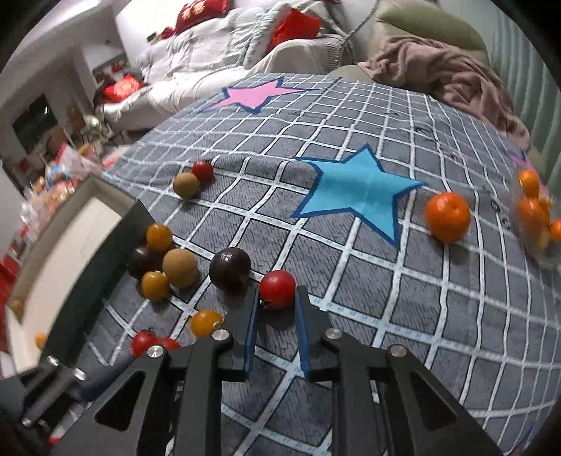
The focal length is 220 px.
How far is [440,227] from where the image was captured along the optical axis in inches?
4.80

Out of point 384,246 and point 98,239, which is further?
point 98,239

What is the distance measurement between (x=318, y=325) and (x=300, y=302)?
0.061 feet

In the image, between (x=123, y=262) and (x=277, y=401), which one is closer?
(x=277, y=401)

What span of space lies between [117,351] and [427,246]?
25.1 centimetres

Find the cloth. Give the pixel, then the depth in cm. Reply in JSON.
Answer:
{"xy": [385, 315], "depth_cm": 11.3}

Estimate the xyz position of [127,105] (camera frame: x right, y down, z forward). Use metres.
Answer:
(-1.401, -1.276, 1.390)

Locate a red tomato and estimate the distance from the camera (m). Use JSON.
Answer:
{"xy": [277, 288], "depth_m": 0.115}

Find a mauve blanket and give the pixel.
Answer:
(448,66)

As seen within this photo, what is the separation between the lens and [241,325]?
87 mm

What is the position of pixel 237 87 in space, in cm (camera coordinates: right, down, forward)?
(-8.8, -35.9, 41.1)

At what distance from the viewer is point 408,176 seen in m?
0.175

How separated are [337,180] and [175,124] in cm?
32.9

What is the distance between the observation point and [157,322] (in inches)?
5.10

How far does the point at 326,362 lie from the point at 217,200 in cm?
16.0

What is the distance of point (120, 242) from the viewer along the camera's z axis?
15.2 centimetres

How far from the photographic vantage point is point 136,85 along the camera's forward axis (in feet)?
5.239

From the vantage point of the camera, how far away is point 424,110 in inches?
10.42

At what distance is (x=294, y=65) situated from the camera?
0.636 m

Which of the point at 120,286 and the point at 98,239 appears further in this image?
the point at 98,239
